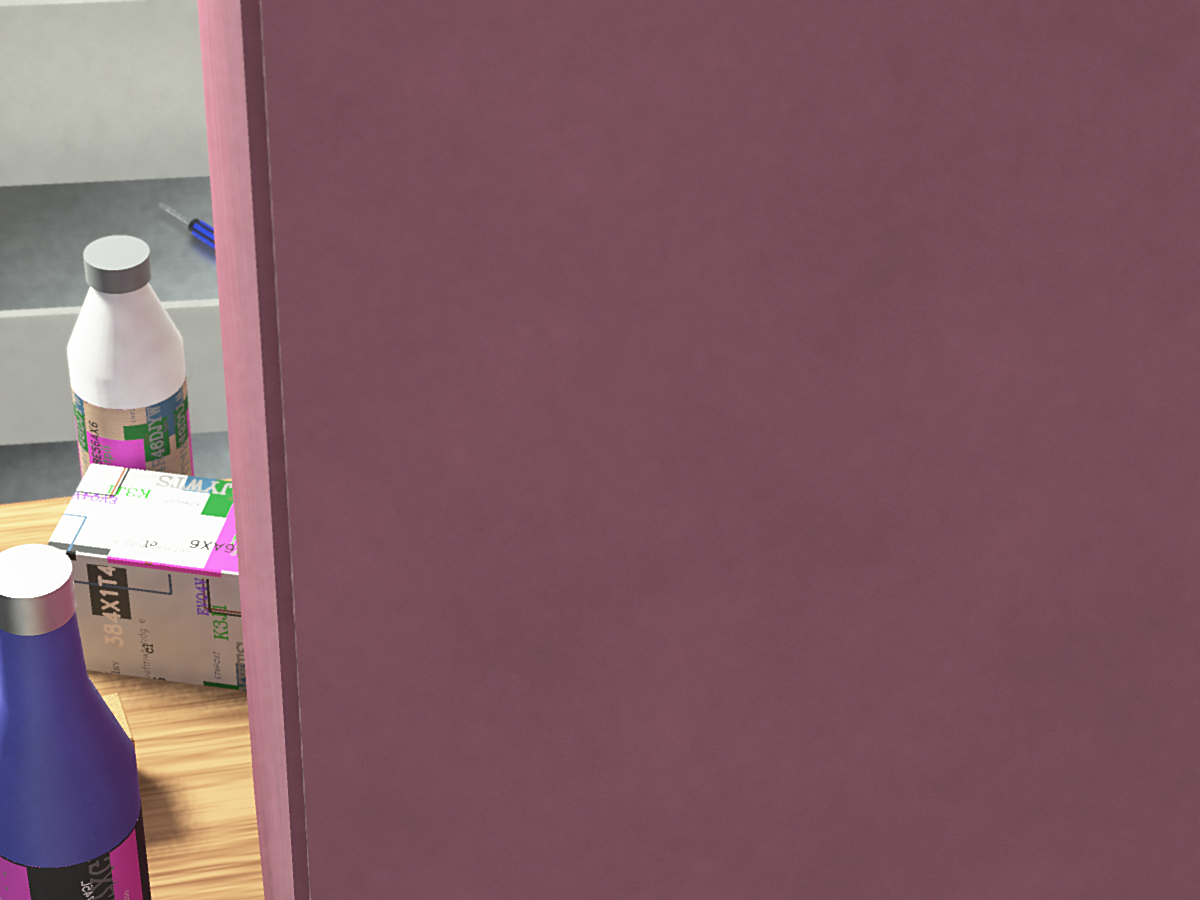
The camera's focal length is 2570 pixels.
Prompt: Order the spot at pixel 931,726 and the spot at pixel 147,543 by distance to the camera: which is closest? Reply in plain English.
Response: It's the spot at pixel 931,726.

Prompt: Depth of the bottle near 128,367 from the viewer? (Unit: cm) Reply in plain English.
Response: 119.0cm.

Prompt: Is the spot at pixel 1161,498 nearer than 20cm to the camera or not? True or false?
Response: false

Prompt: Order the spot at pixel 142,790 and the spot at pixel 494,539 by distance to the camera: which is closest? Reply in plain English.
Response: The spot at pixel 494,539 is the nearer one.

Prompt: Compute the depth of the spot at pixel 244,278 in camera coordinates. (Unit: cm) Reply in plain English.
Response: That's 59.2cm.

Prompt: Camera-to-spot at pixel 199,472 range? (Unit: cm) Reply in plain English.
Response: It's roughly 253.5cm from the lens.

